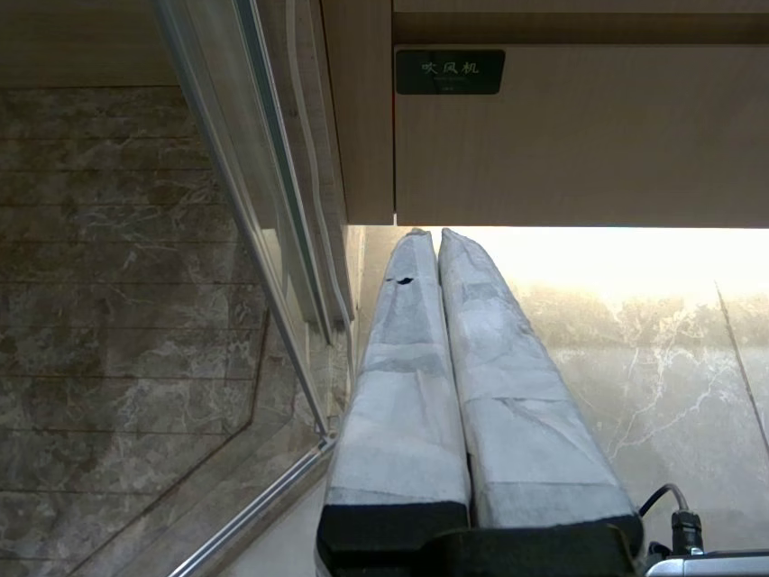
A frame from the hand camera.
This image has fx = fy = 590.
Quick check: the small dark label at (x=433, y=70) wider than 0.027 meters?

yes

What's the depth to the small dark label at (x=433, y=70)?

513 millimeters from the camera.

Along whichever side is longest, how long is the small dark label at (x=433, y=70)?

93 millimeters end to end.

